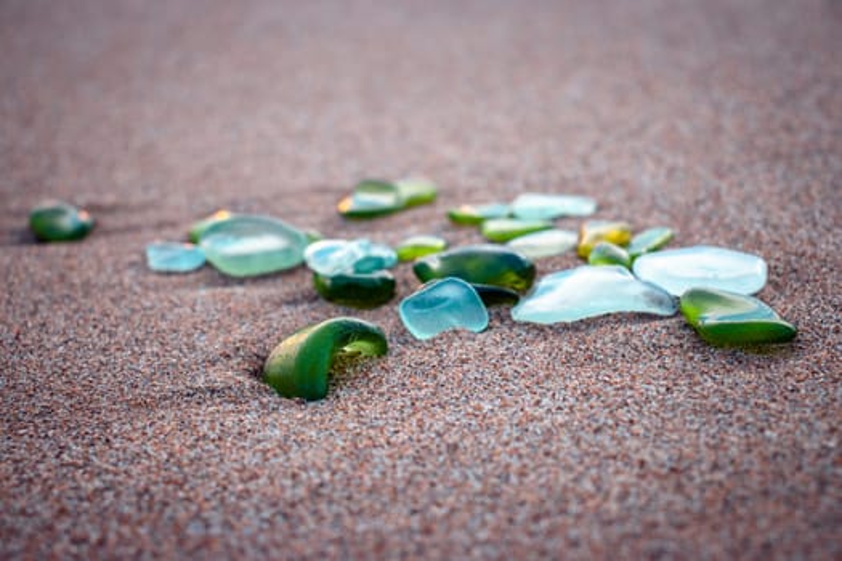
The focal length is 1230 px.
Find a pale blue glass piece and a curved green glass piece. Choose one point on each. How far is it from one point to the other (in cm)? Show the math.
Pale blue glass piece: pixel (591, 295), depth ≈ 26.1 cm
Curved green glass piece: pixel (319, 355), depth ≈ 24.0 cm
Difference in the image plane ≈ 5.7 cm
Depth difference = 26.1 − 24.0 = 2.1 cm
Distance = √(difference in the image plane² + depth difference²) = √(5.7² + 2.1²) = 6.1 cm
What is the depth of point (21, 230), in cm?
32.6
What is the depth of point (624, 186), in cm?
33.0
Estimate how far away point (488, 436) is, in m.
0.23
